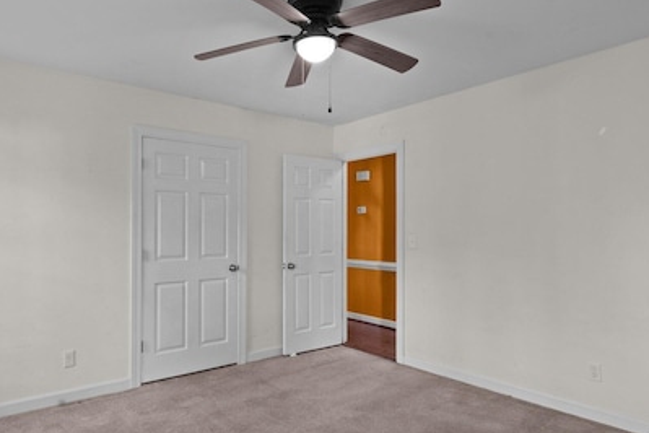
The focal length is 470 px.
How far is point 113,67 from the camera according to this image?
10.8 feet

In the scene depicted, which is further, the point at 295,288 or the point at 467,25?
the point at 295,288

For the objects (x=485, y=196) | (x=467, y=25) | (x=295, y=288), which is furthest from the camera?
(x=295, y=288)

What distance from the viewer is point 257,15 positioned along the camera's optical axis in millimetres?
2546

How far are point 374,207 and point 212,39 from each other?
3995mm

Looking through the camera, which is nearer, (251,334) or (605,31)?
(605,31)

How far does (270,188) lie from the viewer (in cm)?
464

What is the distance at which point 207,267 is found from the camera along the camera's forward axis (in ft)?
13.6

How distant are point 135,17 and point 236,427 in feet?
8.40

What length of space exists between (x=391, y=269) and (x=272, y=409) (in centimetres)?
327

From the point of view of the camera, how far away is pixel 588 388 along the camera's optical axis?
336cm

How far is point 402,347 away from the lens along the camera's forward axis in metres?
4.52

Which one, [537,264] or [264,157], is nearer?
[537,264]

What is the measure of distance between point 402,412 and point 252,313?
1744mm

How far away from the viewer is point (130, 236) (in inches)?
144

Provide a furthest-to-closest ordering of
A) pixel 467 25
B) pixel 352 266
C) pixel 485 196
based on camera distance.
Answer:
pixel 352 266
pixel 485 196
pixel 467 25

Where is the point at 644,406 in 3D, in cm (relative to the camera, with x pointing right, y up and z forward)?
(198, -119, 311)

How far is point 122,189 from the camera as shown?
11.9ft

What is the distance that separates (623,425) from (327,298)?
2.71 metres

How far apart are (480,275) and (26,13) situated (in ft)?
12.0

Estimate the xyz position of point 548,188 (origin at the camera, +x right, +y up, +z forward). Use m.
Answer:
(1.61, 0.20, 3.60)

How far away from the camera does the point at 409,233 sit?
4.52 meters

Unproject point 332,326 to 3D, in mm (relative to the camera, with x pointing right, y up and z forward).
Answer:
(66, -1198, 5107)
